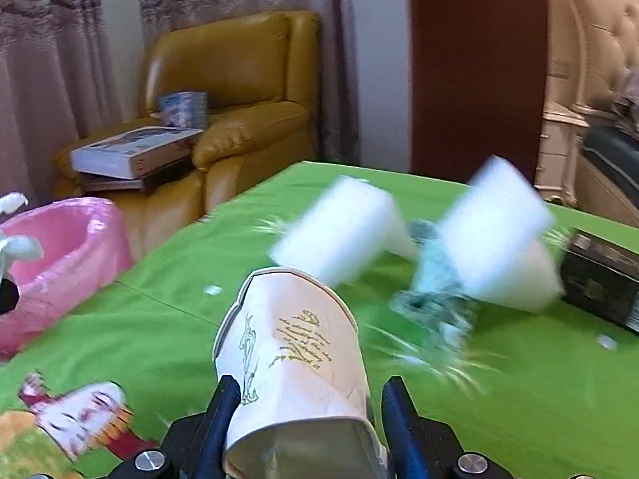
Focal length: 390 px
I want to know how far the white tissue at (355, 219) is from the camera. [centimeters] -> ~24.3 cm
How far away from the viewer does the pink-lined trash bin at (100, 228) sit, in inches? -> ~13.0 in
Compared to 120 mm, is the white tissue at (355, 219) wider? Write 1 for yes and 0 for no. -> 0
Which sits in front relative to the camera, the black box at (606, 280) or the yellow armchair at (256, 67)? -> the black box
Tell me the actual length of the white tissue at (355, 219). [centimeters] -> ~9.1 cm
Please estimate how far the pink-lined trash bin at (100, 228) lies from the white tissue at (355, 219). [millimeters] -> ~243 mm
